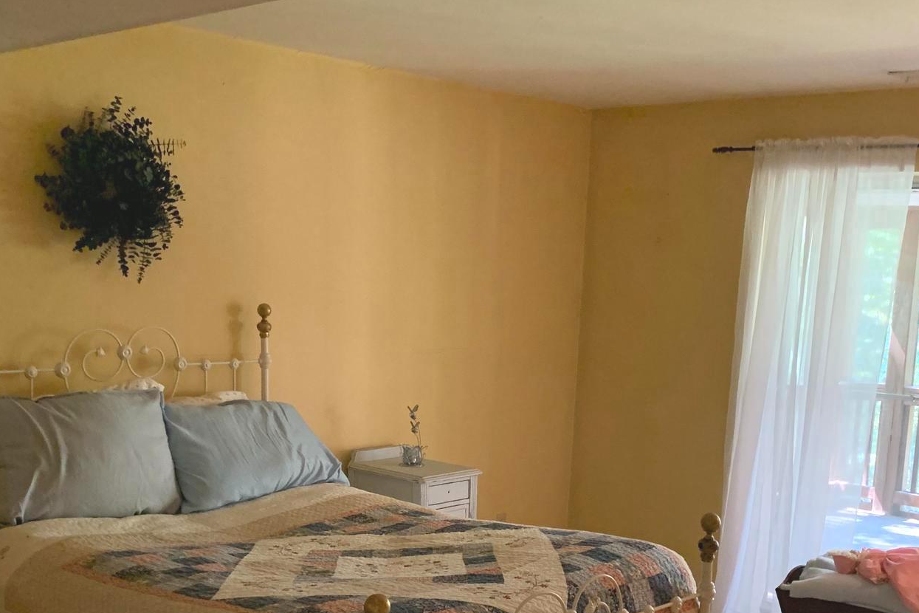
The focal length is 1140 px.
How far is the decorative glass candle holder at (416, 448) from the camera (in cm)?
491.2
